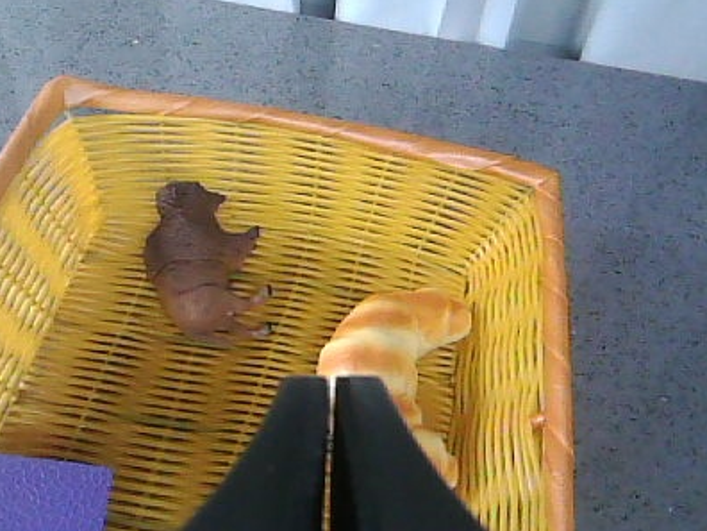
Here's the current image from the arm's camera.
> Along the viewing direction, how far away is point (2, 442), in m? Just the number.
0.409
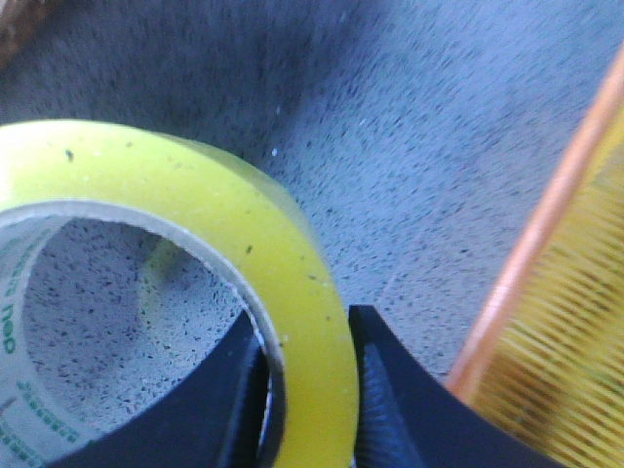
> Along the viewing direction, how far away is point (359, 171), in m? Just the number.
0.248
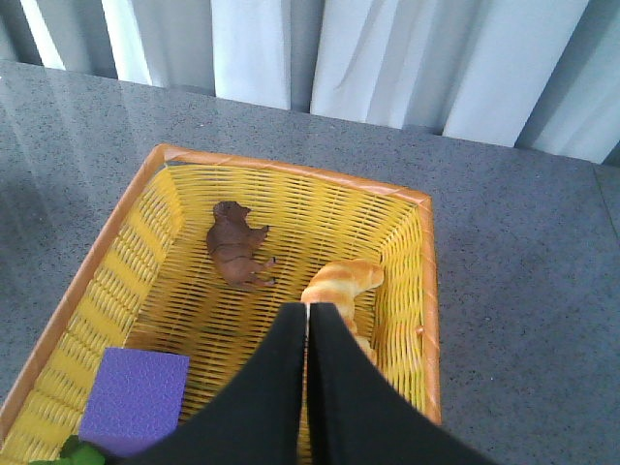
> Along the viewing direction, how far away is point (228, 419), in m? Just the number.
0.065
